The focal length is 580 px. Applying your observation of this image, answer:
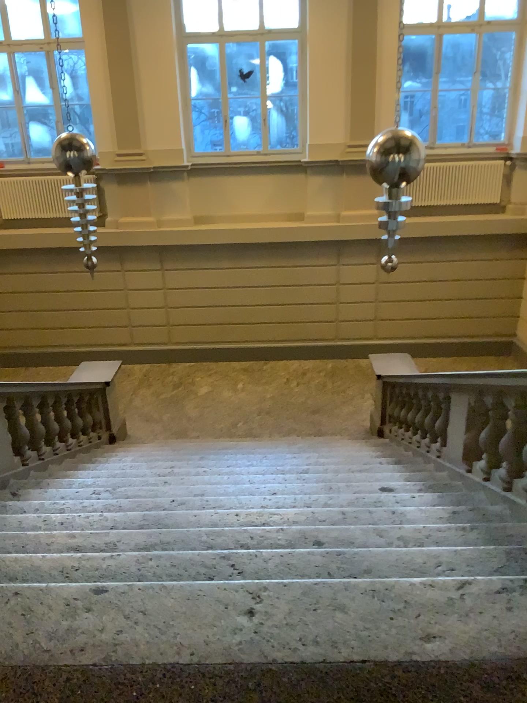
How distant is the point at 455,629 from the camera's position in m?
1.85

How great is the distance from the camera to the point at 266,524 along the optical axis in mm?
2941

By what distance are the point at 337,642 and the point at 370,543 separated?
30.1 inches

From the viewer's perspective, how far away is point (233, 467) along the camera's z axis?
4684 mm

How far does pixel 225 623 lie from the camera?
1900mm

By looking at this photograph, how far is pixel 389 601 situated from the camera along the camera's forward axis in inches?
78.0

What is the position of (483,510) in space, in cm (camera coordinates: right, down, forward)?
(114, 86, 300)

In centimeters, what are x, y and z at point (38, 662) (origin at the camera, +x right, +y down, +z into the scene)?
(-68, 97, 178)

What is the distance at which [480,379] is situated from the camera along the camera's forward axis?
349 centimetres

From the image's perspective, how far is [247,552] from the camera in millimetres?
2498

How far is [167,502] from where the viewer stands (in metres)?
3.48

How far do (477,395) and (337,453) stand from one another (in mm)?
1570

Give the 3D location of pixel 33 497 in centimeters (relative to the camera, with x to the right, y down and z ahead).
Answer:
(-145, 97, 367)

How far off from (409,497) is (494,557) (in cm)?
108

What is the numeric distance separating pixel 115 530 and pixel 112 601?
87cm

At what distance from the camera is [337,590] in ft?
6.74
